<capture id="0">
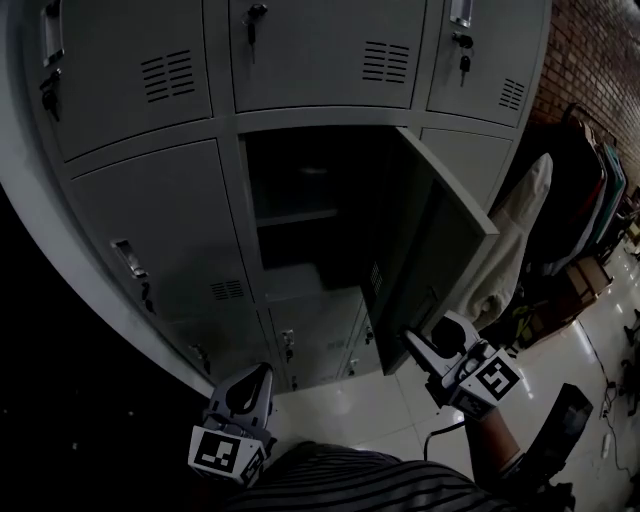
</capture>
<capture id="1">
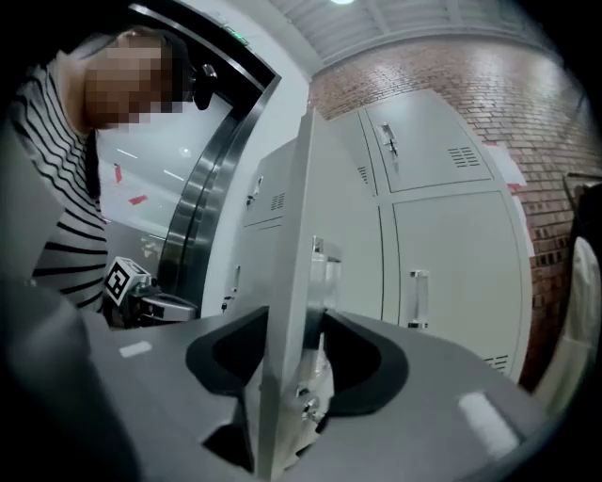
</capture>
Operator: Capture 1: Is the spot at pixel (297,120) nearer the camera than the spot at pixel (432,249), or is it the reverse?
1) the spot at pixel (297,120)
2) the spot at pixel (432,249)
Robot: 2)
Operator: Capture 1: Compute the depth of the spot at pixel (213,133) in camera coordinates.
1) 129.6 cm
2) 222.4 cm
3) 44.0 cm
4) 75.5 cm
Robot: 4)
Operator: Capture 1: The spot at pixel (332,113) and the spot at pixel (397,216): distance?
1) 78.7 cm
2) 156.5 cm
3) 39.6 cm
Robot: 2)
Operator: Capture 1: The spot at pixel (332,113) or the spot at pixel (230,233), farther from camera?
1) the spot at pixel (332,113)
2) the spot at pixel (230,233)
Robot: 1)
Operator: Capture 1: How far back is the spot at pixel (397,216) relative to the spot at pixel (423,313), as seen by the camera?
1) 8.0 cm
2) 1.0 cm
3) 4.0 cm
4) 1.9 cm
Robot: 1)
